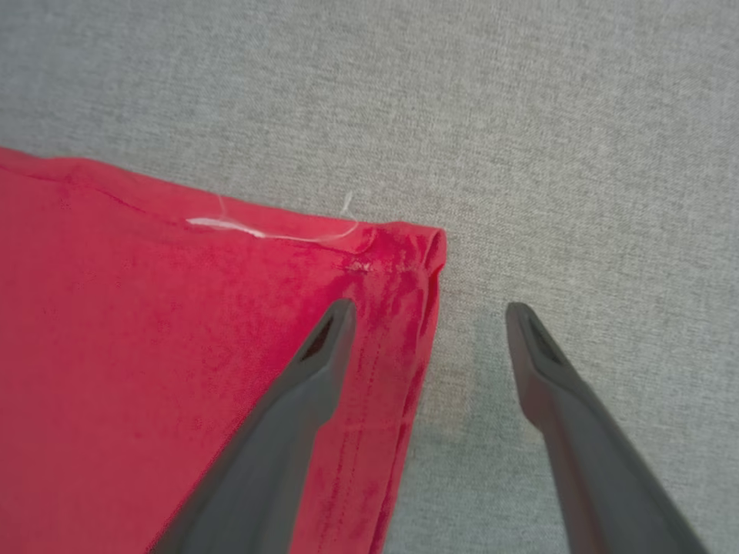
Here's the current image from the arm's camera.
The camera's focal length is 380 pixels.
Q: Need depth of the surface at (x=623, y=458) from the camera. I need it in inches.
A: roughly 2 inches
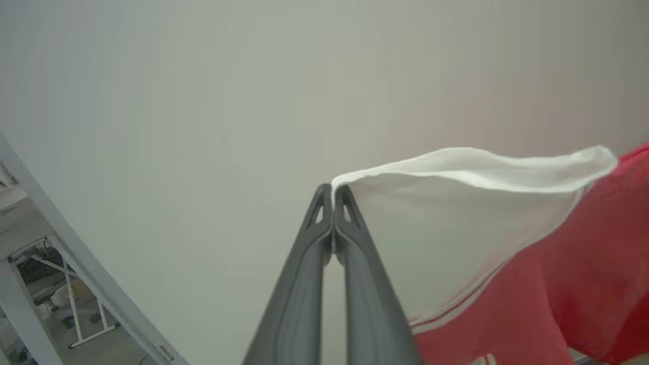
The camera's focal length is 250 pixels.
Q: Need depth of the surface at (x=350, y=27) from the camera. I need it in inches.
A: roughly 11 inches
